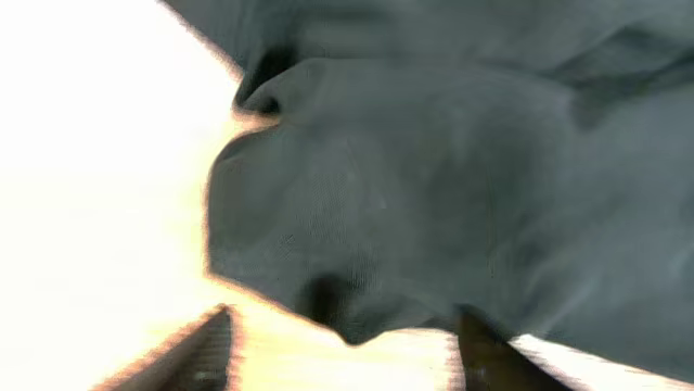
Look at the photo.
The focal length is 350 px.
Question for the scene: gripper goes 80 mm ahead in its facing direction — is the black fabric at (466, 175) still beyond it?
Yes.
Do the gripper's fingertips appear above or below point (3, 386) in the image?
Above.
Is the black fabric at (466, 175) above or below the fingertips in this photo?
Above.
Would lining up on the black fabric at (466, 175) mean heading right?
Yes.
